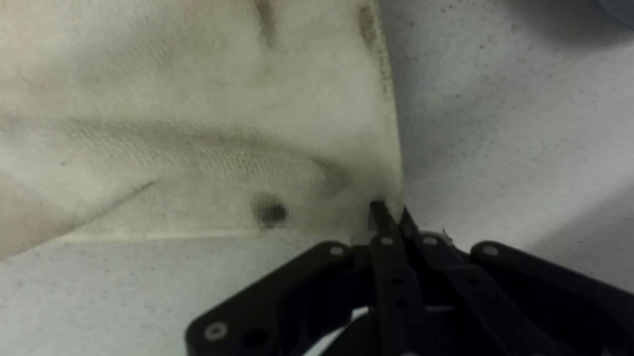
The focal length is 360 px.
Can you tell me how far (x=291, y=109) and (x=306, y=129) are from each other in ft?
0.038

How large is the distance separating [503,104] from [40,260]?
0.262 m

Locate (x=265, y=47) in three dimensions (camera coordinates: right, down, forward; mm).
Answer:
(-22, -55, 150)

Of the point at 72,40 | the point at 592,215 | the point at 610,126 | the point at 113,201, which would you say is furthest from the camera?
the point at 592,215

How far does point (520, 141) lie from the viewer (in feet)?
0.809

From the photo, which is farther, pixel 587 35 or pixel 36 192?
pixel 587 35

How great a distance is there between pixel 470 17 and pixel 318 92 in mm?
87

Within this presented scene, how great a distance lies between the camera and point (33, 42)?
123mm

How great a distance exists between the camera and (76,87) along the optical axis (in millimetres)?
134

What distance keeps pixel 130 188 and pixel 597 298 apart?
0.169 meters

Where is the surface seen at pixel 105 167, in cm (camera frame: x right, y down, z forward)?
(-8.7, -0.5, 14.9)

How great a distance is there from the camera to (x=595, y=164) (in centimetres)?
29.5

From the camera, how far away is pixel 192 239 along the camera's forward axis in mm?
192

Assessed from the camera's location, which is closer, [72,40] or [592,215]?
[72,40]

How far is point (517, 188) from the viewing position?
27.6cm

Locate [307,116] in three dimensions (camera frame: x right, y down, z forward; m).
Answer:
(-0.005, -0.028, 0.165)

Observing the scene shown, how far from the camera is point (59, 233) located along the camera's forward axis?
0.522 ft

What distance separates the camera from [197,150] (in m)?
0.159

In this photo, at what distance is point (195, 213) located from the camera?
0.176 m

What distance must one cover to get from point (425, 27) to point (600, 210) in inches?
11.43

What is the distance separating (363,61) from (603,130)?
22.4 centimetres

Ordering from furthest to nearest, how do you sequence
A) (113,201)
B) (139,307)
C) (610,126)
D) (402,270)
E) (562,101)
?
(610,126), (562,101), (139,307), (113,201), (402,270)

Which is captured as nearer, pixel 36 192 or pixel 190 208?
pixel 36 192
